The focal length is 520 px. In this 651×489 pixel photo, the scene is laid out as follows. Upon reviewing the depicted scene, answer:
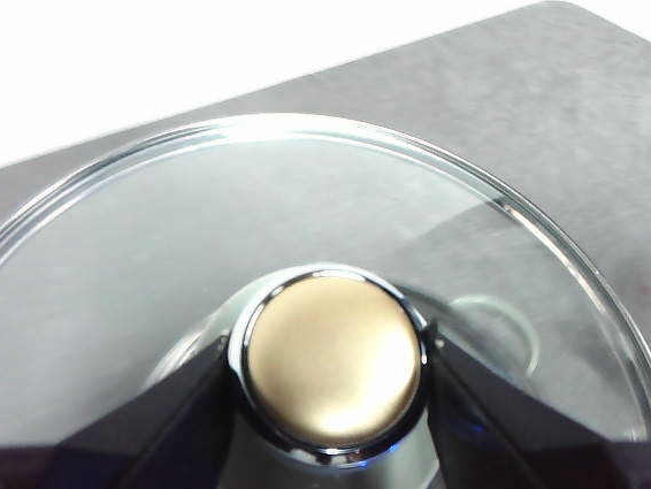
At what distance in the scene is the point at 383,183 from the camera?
0.563 metres

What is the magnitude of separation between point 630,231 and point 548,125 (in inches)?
7.94

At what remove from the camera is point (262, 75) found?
75.2 cm

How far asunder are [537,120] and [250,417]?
2.386 ft

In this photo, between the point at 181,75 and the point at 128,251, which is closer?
the point at 128,251

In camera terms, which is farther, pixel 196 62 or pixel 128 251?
pixel 196 62

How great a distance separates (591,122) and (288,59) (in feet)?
1.427

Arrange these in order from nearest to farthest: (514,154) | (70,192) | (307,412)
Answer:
(307,412)
(70,192)
(514,154)

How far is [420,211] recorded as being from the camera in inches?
21.30

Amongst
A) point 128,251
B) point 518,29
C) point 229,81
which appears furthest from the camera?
point 518,29

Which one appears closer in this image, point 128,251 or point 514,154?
point 128,251

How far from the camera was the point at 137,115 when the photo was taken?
0.689 m

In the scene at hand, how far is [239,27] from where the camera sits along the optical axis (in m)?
0.680

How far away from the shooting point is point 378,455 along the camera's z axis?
3.84 inches

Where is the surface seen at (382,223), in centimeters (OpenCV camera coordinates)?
(6.1, -2.2, 55.7)

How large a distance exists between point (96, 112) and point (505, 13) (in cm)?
71.6

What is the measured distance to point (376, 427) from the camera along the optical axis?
9.6cm

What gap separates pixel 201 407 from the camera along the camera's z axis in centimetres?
9.7

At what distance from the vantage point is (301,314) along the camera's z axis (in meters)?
0.110

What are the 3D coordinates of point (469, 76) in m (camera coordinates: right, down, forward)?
(0.220, -0.256, 0.795)

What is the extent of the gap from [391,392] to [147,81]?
0.657 m

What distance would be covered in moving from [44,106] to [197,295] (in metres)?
0.313

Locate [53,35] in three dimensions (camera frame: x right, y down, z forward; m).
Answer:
(-0.297, -0.229, 0.574)
